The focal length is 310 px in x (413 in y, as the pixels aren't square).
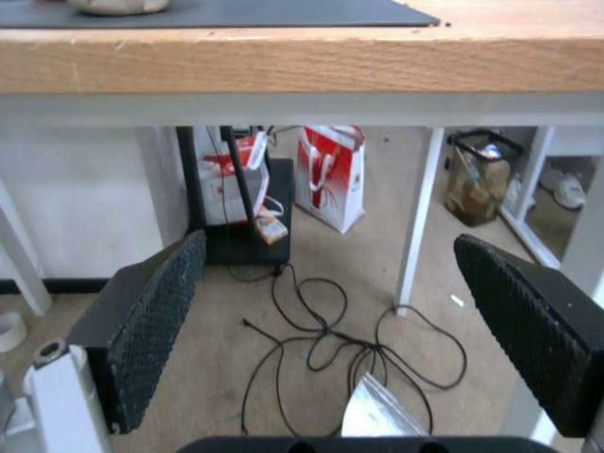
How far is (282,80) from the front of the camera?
6.38 inches

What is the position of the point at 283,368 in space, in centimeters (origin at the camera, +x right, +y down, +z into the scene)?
(-5.4, 30.9, 89.1)

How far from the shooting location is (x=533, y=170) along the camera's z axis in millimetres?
1251

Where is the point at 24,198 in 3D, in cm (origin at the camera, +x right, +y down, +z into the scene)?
(-85.8, -6.8, 93.5)

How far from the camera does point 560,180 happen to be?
60.80 inches

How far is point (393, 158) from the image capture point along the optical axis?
1.887 meters

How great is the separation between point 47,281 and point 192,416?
0.699 meters

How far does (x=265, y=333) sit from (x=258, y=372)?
112 millimetres

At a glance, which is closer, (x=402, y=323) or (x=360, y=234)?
(x=402, y=323)

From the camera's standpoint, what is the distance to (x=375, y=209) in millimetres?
1488

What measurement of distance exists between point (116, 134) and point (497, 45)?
3.134ft

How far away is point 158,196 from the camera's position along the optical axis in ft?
3.230

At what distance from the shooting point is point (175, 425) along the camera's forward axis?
2.554ft

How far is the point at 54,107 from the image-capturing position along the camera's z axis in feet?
0.650

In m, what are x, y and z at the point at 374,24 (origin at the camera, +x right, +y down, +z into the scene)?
(0.043, -0.090, 0.179)

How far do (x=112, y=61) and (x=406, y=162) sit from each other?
187.1 centimetres

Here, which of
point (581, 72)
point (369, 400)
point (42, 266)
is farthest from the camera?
point (42, 266)

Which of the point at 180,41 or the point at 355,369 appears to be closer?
the point at 180,41

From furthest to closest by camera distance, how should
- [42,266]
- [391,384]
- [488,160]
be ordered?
1. [488,160]
2. [42,266]
3. [391,384]

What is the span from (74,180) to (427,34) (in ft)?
3.494

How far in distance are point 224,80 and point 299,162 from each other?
1244 mm

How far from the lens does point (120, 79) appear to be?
16.4 cm

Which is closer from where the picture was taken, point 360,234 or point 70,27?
point 70,27
